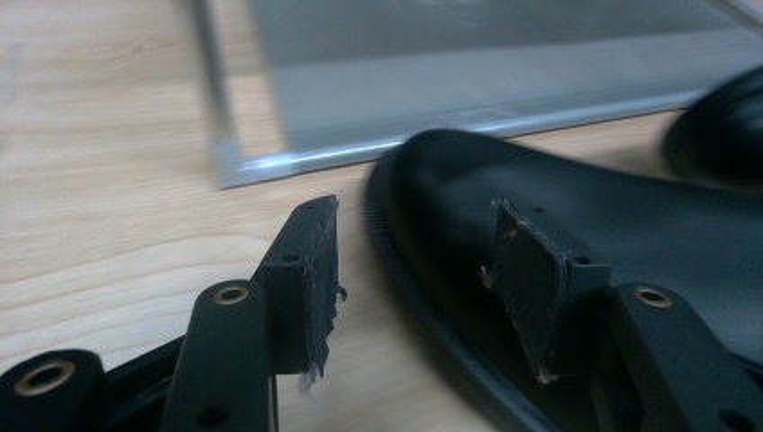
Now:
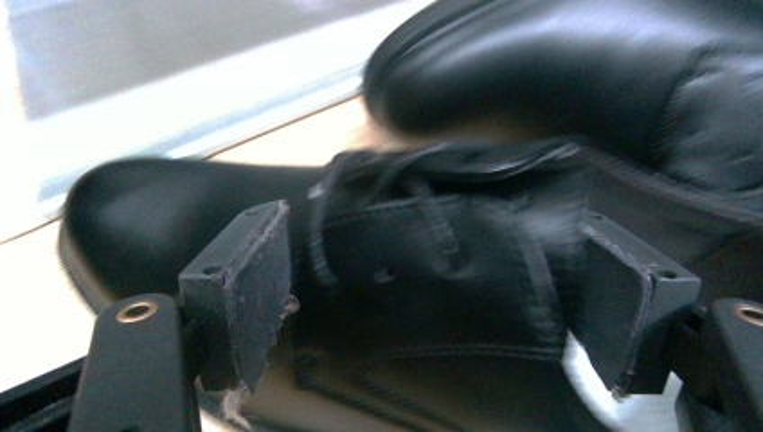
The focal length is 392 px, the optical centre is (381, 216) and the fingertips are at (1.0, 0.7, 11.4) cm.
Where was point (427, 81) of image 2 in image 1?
[752, 134]
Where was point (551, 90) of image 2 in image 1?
out of view
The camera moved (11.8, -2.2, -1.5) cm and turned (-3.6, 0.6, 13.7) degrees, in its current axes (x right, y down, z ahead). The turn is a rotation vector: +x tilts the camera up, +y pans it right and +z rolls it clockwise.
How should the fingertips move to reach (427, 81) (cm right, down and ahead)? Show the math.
In image 1: (752, 134)
Lens distortion: small
Without the rotation = (752, 134) rotated by (3.6, -0.6, -13.7) degrees = (719, 22)
Shift in x = 719 - 427 = 292 px
Pixels from centre = 719 - 381 = 338 px
Depth = (focal length * move right - pixels from centre * move ahead) / shift = (392 * 11.8 - 338 * (-1.5)) / 292 = (4625.6 - (-507)) / 292 = 5132.6 / 292 = 17.6 cm
Right of the camera = (x - centre x) * depth / focal length = (427 - 381) * 17.6 / 392 = 2.1 cm
Down from the camera = (y - centre y) * depth / focal length = (81 - 216) * 17.6 / 392 = -6.1 cm
Offset = (right, down, depth) - fingertips = (2.1, -6.1, 17.6) - (1.0, 0.7, 11.4) = (1.1, -6.8, 6.2) cm
Would closing now pinch that exact spot? no
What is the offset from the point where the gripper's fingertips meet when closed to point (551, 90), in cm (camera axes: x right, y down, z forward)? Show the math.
In image 1: out of view, so can't triangulate
Estimated depth ≈ 17.0 cm
Right of the camera = (x - centre x) * depth / focal length = (551 - 381) * 17.0 / 392 = 7.4 cm
Down from the camera = (y - centre y) * depth / focal length = (90 - 216) * 17.0 / 392 = -5.5 cm
Offset = (right, down, depth) - fingertips = (7.4, -5.5, 17.0) - (1.0, 0.7, 11.4) = (6.4, -6.2, 5.6) cm
Would closing now pinch that exact spot? no
